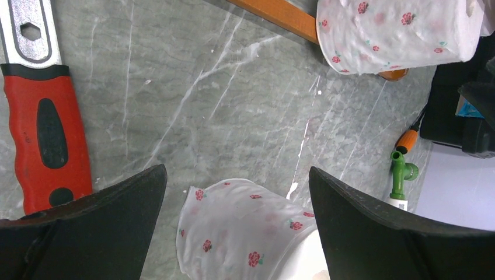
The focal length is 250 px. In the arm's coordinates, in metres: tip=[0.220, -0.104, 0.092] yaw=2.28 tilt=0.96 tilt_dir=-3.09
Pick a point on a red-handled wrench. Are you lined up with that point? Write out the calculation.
Red-handled wrench: pixel (46, 129)
Spot straight below the gripper: (174, 147)
Error right in the picture: about -0.083 m
Error up in the picture: about 0.024 m
Picture right, in the arm's axes = (cos(yaw), sin(yaw)) = (cos(2.28), sin(2.28)) = (-0.651, 0.759)
Picture up, in the arm's axes = (-sin(yaw), cos(yaw)) = (-0.759, -0.651)
Move = error right * picture right + error up * picture up = -0.083 * (-0.651, 0.759) + 0.024 * (-0.759, -0.651) = (0.036, -0.079) m
Goal = tip + move = (0.220, -0.104) + (0.036, -0.079) = (0.256, -0.183) m
Length of the move = sqrt(0.036^2 + (-0.079)^2) = 0.087 m
Lined up (within 0.02 m)? 0.087 >= 0.02, so no
